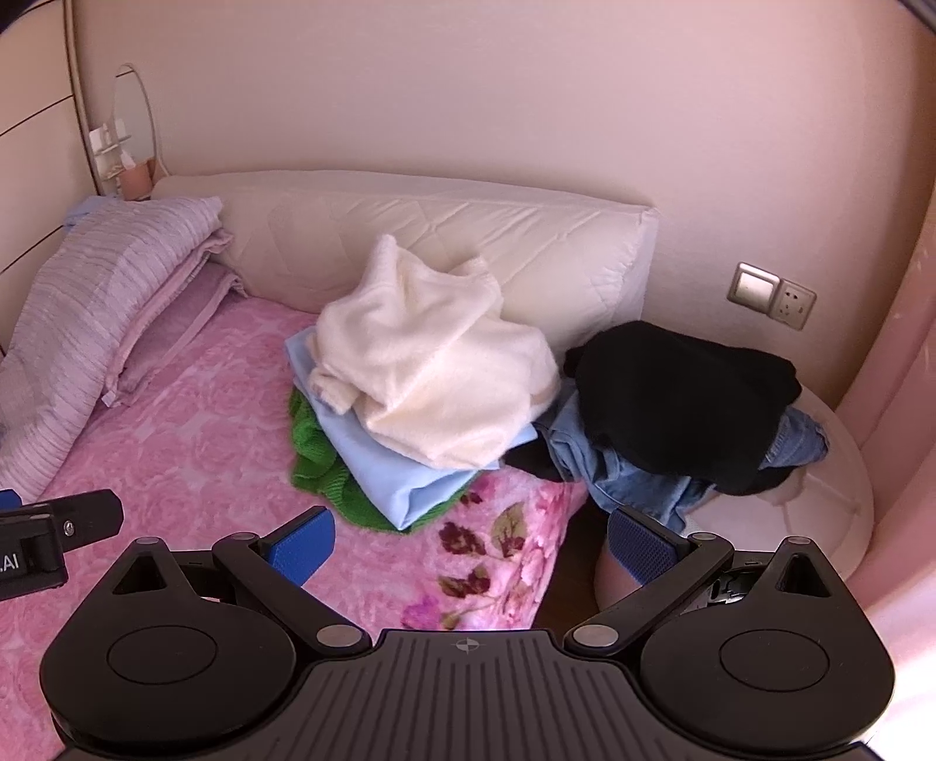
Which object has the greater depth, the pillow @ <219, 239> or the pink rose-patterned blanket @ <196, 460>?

pillow

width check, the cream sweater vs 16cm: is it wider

yes

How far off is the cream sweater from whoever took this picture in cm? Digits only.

49.6

